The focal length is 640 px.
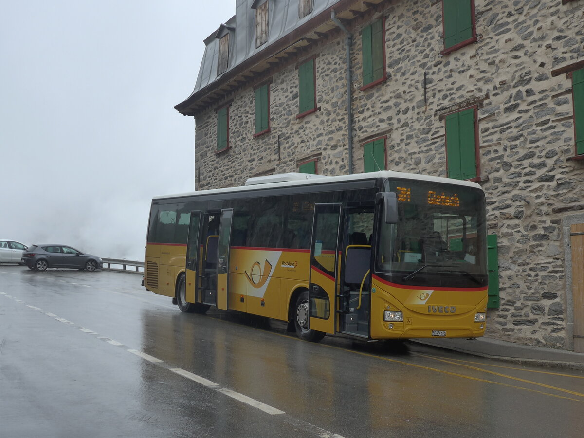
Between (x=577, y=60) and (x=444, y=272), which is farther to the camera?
(x=577, y=60)

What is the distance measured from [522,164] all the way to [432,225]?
13.6ft

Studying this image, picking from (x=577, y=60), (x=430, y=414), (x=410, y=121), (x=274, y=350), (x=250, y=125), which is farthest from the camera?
(x=250, y=125)

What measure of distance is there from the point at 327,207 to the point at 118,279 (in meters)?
19.9

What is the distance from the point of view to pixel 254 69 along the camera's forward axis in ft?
75.9

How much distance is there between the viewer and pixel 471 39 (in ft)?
48.3

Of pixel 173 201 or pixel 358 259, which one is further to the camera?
pixel 173 201

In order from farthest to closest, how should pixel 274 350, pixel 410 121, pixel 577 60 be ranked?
pixel 410 121, pixel 577 60, pixel 274 350

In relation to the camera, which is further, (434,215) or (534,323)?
(534,323)

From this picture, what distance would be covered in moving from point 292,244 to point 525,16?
22.7 feet

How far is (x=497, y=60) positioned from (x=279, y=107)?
9.71 m

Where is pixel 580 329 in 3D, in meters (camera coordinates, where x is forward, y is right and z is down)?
(12.09, 5.44, 2.08)

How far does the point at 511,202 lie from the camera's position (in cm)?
1364

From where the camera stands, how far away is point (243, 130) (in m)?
24.7

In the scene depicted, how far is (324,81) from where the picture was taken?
20.0 m

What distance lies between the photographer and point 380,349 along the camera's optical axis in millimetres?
11508

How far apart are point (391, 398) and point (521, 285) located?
7337mm

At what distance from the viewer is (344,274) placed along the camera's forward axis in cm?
1097

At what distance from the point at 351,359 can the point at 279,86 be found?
47.0ft

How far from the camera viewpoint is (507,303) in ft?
44.8

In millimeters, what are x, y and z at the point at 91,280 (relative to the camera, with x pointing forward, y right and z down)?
(27453, -8576, 2615)

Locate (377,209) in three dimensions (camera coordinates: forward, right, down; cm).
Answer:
(1030, 138, -15)

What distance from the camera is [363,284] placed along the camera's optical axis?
10.7 meters
